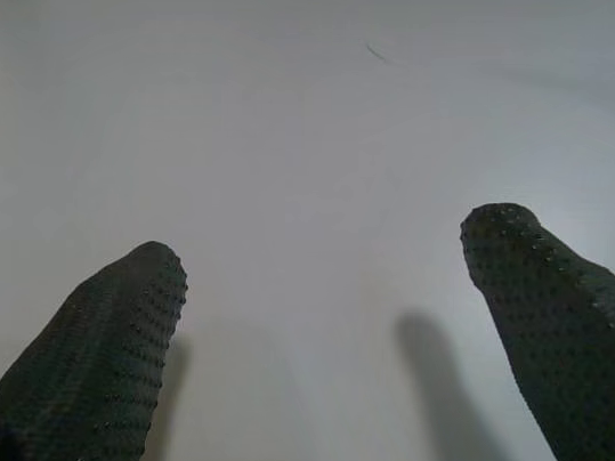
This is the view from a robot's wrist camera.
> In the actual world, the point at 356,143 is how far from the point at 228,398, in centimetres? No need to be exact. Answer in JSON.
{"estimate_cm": 11}
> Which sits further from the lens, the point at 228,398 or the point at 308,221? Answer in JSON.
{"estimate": "point at 308,221"}
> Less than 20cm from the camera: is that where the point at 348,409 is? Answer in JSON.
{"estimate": true}
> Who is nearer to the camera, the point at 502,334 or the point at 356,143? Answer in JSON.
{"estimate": "point at 502,334"}
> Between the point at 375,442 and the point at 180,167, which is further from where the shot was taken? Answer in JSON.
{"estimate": "point at 180,167"}
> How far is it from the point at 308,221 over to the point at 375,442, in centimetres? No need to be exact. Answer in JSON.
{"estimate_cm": 7}
